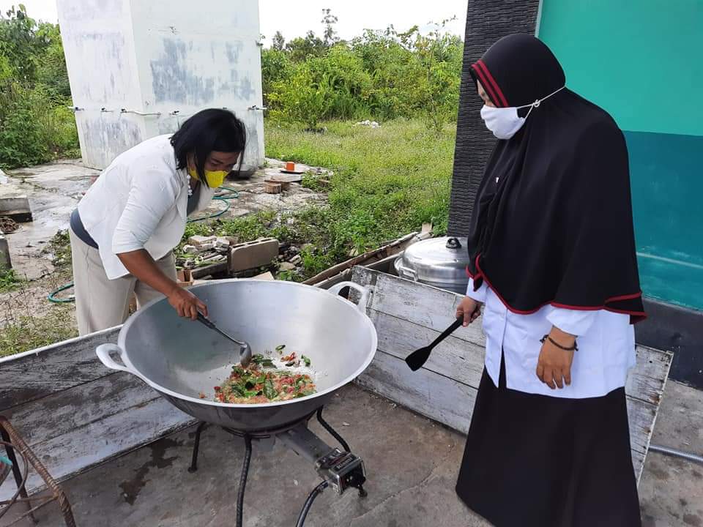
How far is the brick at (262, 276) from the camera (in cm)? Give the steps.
Edge pixels: (253, 277), (274, 278)
True size ≈ 16.6 cm
Size in pixels = √((274 − 253)² + (278 − 277)²) = 21 px
Focal length ≈ 500 px
Depth = focal length × true size / size in pixels = 500 × 16.6 / 21 = 395.2 cm
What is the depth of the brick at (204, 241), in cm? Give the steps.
Edge pixels: (187, 240), (216, 240)
True size ≈ 29.8 cm
Size in pixels = 216 − 187 = 29 px
Depth = focal length × true size / size in pixels = 500 × 29.8 / 29 = 513.8 cm
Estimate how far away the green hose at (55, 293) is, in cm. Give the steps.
Edge pixels: (46, 297), (75, 297)
True size ≈ 24.4 cm
Size in pixels = 75 − 46 = 29 px
Depth = focal length × true size / size in pixels = 500 × 24.4 / 29 = 420.7 cm
